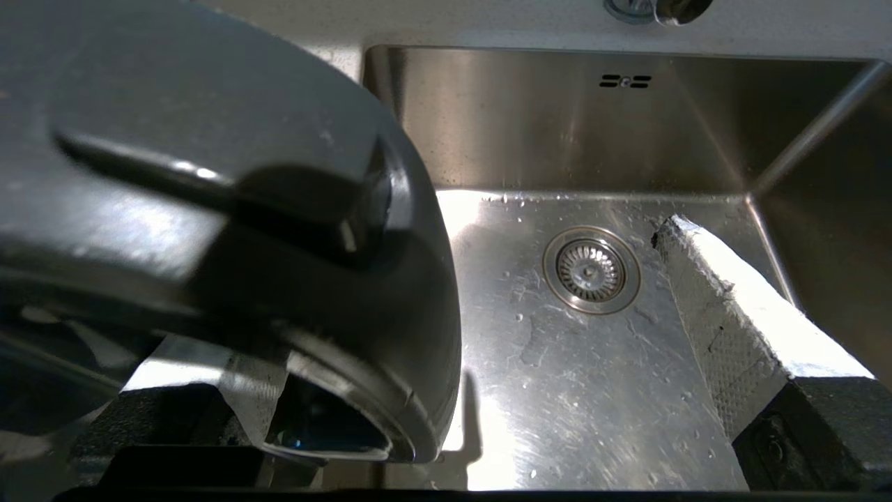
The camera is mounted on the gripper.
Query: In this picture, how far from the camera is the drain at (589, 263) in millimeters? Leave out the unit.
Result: 542
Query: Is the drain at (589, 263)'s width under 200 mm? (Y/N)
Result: Y
